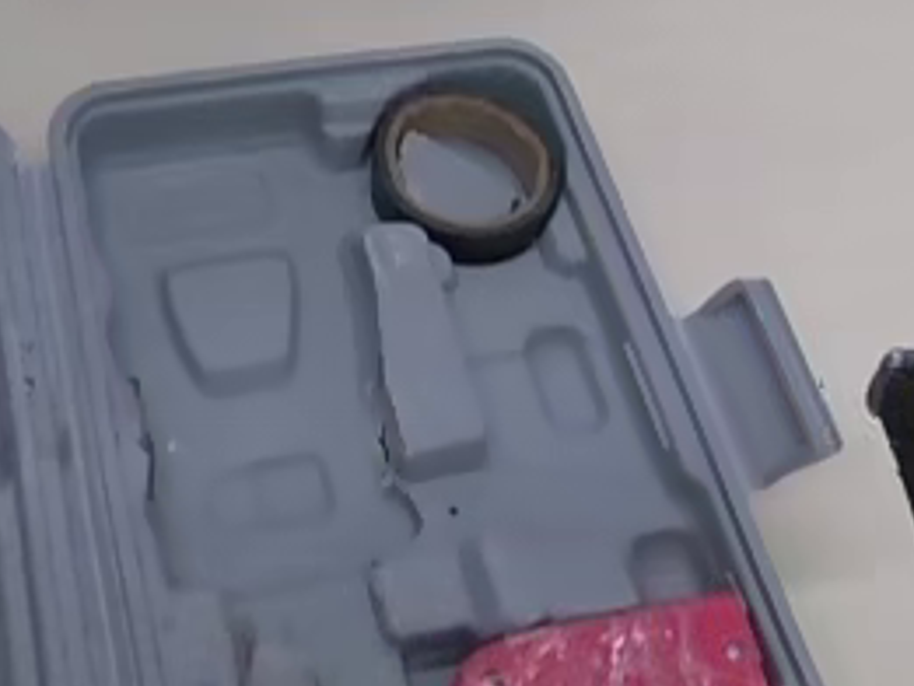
What's the grasp width for the dark tape roll seen at (x=449, y=117)?
about 4.4 centimetres

